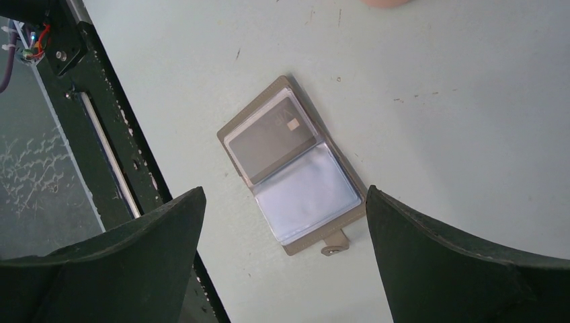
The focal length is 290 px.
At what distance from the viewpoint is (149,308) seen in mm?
89

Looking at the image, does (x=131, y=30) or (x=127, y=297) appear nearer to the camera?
(x=127, y=297)

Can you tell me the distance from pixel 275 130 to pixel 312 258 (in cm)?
13.8

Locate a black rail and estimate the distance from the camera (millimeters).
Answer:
[101,134], 403 millimeters

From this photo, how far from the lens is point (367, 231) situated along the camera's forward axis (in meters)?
0.28

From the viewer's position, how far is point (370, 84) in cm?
26.6

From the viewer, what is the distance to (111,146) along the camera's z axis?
1.314ft

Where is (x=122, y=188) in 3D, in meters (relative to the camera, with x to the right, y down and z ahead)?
(-0.226, 0.037, 0.394)

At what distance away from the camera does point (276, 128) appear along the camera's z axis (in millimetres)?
292

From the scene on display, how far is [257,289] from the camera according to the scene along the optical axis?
0.33 metres

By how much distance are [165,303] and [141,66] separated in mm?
348

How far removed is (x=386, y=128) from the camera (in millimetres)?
264

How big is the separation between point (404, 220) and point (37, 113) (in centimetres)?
56.3

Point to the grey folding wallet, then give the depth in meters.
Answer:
[292,168], 0.290 meters

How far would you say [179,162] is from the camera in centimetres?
35.7

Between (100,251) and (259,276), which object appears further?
(259,276)

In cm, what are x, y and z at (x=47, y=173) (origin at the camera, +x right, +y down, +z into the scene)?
(-37.9, 1.8, 45.2)

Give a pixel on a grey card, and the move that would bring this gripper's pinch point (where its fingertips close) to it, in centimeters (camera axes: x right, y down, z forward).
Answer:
[272, 138], offset (-1.4, -4.0, 14.5)

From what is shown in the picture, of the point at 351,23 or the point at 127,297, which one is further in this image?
the point at 351,23

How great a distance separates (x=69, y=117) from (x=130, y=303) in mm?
452
